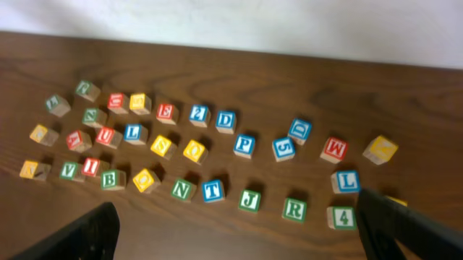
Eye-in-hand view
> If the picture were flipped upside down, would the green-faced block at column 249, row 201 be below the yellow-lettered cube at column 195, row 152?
No
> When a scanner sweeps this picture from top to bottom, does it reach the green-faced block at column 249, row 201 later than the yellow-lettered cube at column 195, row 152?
Yes
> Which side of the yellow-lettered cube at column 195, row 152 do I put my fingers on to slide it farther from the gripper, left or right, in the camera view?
Right
